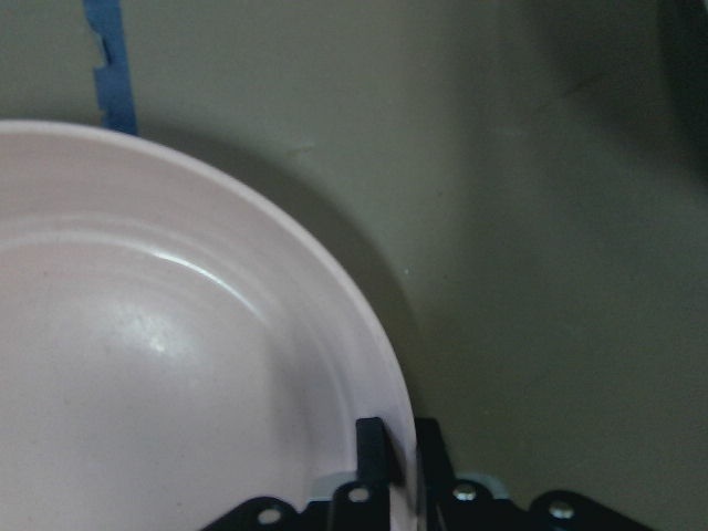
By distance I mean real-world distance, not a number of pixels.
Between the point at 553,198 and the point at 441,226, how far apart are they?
1.33 inches

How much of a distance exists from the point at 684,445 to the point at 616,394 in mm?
31

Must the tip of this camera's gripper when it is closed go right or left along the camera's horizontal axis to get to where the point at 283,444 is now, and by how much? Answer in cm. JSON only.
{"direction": "left", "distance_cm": 3.5}

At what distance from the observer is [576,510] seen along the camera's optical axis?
10.3cm

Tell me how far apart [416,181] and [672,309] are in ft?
0.29

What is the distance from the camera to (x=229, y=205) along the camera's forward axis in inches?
5.26

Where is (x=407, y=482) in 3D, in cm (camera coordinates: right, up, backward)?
(1.4, -5.9, -14.0)

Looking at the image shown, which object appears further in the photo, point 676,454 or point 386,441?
point 676,454

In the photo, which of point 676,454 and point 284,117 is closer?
point 284,117

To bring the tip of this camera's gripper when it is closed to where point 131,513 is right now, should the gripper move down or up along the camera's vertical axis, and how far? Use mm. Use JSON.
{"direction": "down", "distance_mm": 20}

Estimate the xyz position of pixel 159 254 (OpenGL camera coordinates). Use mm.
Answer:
(-56, 4, -147)

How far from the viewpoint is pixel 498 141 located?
0.15 meters

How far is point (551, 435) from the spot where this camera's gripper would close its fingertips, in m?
0.05

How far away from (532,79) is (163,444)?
0.15 metres

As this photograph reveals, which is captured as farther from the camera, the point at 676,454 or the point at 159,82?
the point at 676,454

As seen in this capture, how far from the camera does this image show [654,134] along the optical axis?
0.15m

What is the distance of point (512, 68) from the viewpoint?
14.5 centimetres

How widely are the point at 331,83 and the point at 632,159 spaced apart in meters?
0.09

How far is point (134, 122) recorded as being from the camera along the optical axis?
0.14 meters

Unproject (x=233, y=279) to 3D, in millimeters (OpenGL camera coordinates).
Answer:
(-36, -3, -148)

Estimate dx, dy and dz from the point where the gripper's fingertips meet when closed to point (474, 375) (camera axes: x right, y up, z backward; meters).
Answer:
(0.024, 0.023, -0.001)

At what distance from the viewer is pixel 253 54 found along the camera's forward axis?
14.2 cm

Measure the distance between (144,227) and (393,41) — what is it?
3.39 inches

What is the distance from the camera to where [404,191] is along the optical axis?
0.15m

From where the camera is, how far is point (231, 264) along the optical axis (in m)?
0.15
